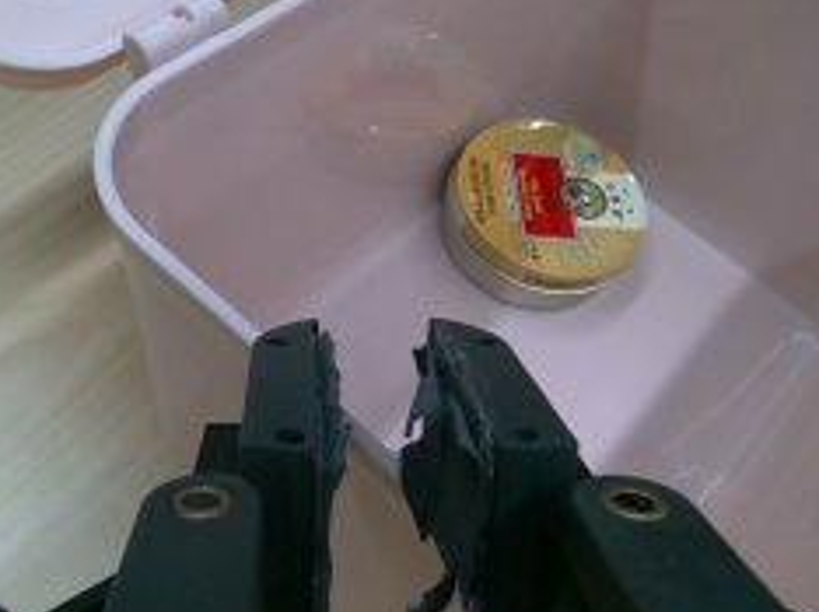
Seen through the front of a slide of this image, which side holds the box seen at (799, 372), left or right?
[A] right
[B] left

[A] right

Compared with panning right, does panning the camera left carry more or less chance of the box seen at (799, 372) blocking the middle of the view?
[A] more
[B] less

[B] less

